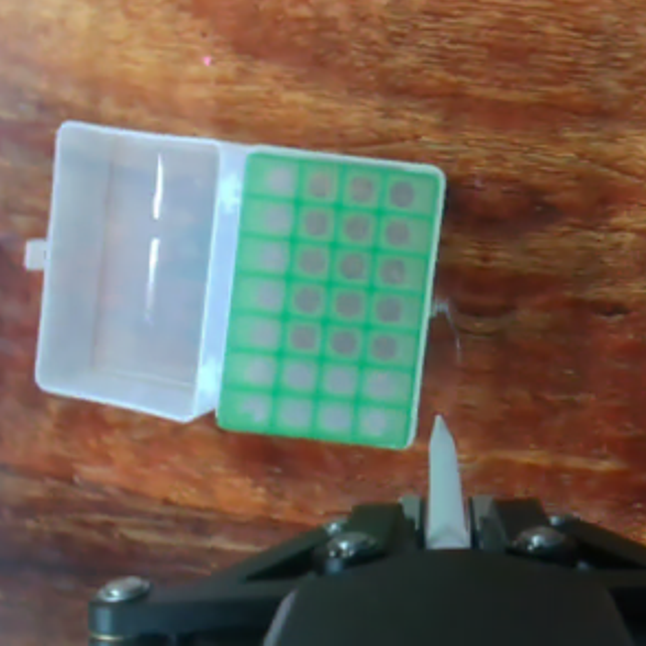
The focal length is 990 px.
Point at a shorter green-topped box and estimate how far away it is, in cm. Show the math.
Location: (341, 214)
Edges: (313, 439), (346, 157)
Apparent size = √((346 − 313)² + (439 − 157)²) = 284 px
Real size ≈ 12.2 cm
Distance from the camera = focal length × real size / apparent size = 990 × 12.2 / 284 = 42.5 cm
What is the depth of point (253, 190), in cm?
42.2
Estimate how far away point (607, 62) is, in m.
0.56
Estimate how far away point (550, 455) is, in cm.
57.2
